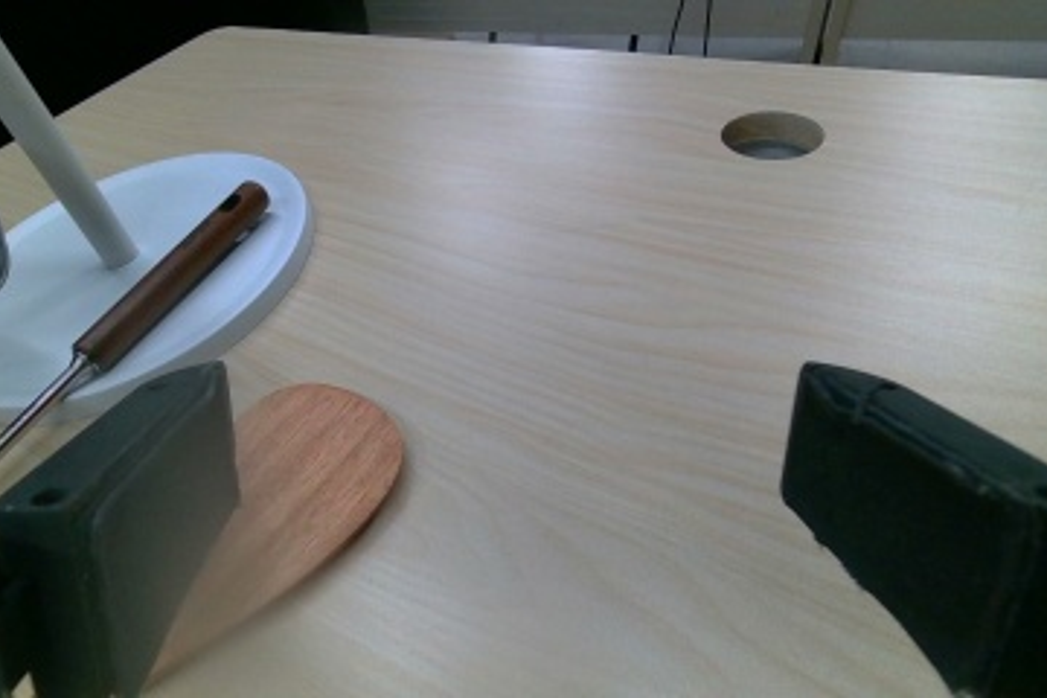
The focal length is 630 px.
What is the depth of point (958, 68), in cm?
115.6
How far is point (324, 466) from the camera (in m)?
0.226
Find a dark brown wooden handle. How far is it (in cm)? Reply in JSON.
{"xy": [126, 324], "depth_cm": 28.2}
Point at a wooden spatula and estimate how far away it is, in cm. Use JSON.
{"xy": [318, 440], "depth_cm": 23.5}
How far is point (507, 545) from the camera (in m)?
0.201
